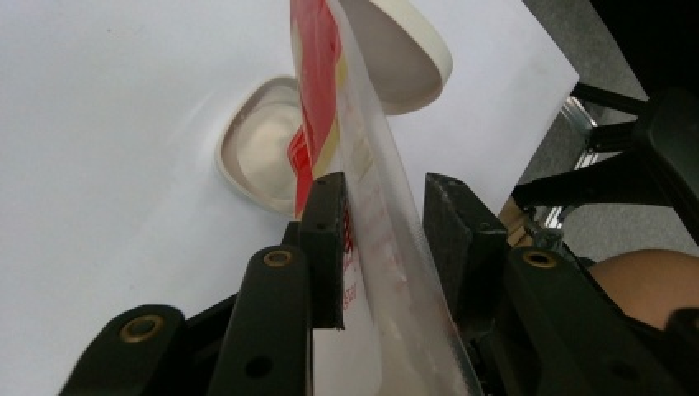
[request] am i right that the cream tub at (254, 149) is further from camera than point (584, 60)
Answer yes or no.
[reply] No
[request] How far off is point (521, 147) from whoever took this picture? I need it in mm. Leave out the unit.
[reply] 408
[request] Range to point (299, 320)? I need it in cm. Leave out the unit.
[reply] 5.8
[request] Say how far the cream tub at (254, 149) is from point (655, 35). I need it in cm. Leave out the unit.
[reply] 146.9
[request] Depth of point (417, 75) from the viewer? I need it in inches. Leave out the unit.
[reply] 6.7
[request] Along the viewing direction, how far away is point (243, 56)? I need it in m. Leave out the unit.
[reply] 0.293
